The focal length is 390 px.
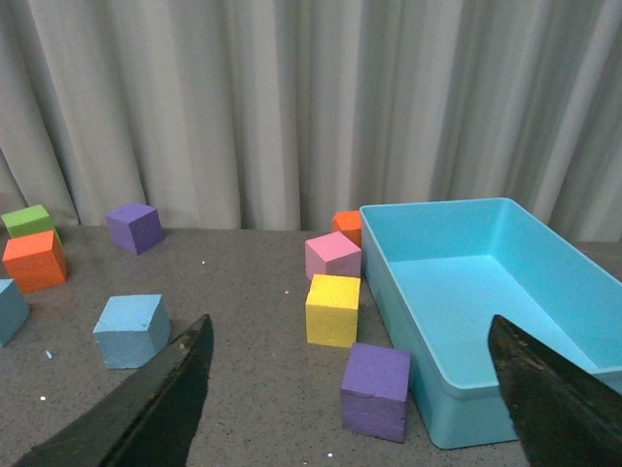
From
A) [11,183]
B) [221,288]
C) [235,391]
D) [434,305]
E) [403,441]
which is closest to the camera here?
[403,441]

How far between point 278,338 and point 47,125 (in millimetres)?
555

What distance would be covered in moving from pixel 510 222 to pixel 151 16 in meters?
0.61

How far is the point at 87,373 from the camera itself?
17.23 inches

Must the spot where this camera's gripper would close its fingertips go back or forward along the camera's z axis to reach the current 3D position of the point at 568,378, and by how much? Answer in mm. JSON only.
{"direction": "back", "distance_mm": 26}

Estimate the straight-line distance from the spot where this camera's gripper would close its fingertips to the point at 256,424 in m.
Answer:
0.33

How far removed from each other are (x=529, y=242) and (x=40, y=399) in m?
0.64

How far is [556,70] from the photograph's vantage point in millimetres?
610

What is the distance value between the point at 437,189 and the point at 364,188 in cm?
13.1

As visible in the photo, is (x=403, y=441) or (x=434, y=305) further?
(x=434, y=305)

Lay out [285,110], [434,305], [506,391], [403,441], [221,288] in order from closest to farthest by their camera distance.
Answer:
[506,391]
[403,441]
[434,305]
[221,288]
[285,110]

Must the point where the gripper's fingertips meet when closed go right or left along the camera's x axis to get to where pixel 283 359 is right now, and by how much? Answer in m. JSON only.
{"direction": "left", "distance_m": 0.041}

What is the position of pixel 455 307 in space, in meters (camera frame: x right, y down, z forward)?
(0.196, 0.095, 0.527)

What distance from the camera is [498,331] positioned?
0.10m

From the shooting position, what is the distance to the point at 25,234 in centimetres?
63.5

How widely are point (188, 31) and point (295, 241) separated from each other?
1.208 ft

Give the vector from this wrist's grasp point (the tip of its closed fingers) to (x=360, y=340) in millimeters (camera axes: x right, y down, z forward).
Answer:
(52, 104, 381)

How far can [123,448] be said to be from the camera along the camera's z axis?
61 mm

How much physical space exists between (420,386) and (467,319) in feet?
0.57

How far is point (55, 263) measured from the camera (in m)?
0.57

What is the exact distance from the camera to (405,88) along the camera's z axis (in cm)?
63.8

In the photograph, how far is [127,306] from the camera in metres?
0.44

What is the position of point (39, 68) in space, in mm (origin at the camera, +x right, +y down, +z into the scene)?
(-435, -271, 612)

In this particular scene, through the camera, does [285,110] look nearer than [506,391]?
No

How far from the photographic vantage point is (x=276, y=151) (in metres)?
0.65

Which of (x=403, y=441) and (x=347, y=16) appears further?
(x=347, y=16)

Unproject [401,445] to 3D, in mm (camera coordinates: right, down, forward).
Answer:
(85, 194, 361)
